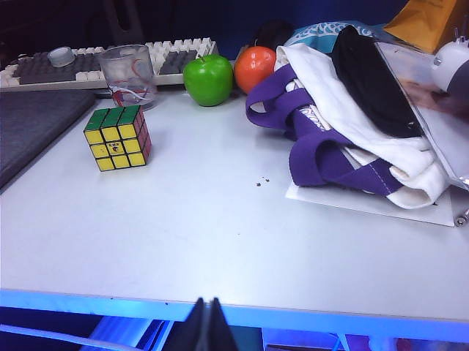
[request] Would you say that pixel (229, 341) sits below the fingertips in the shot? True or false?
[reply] True
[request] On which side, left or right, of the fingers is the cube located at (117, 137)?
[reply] Left
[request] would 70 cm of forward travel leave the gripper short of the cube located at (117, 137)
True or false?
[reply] False
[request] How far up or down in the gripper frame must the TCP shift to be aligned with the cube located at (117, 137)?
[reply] Down by 8.4 cm
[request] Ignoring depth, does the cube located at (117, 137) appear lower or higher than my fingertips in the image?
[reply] Higher
